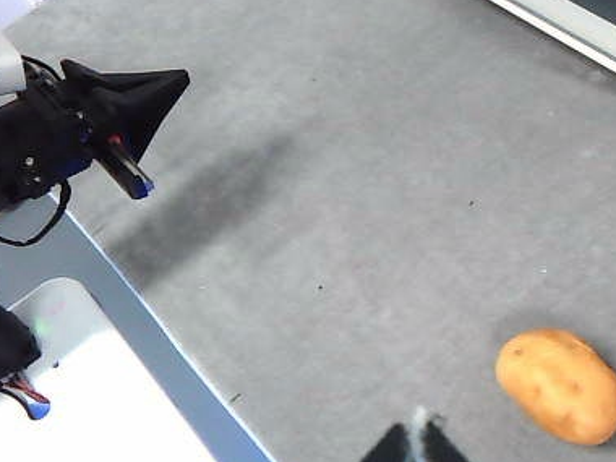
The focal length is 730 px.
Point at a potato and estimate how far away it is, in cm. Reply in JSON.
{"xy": [550, 370], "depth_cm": 46.9}
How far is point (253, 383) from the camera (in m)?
0.558
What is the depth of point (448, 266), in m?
0.583
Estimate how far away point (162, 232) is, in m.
0.640
